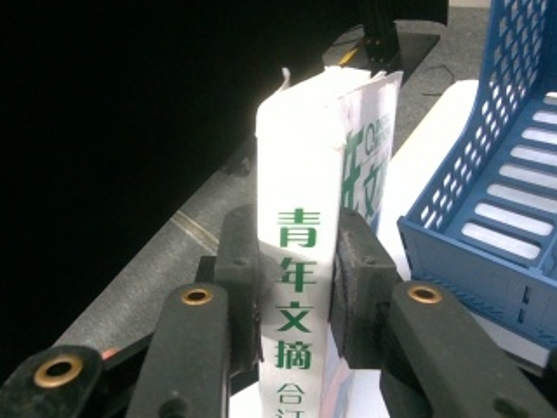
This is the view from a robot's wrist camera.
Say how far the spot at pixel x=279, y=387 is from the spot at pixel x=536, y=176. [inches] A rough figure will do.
14
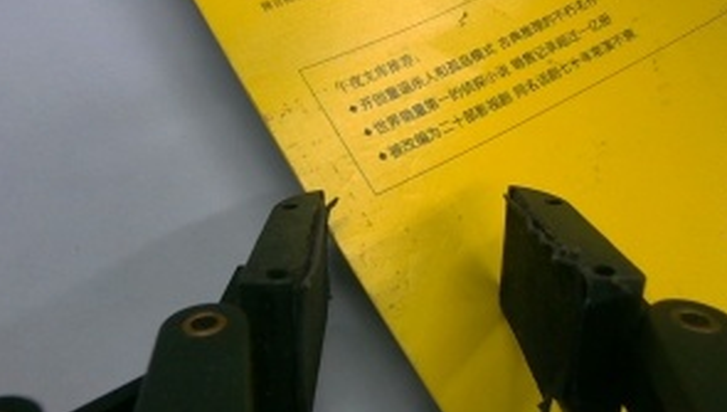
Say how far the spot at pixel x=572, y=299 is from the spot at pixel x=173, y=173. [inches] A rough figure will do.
3
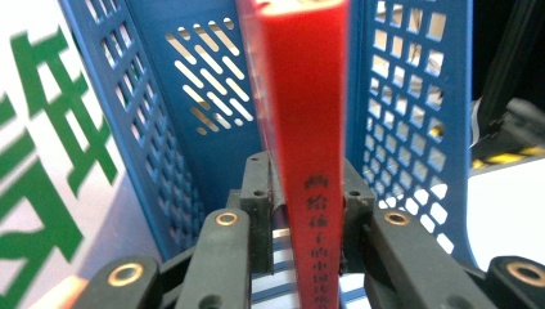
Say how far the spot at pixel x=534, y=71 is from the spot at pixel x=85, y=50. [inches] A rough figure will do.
62
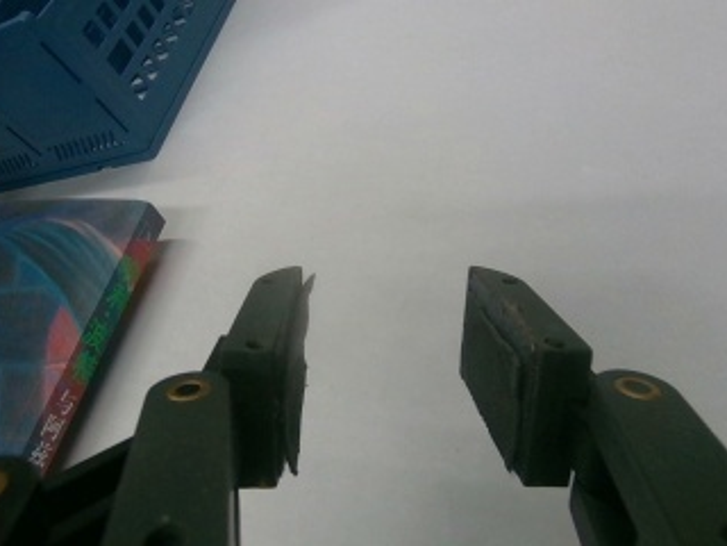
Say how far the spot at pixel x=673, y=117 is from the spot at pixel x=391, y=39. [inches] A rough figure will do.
6
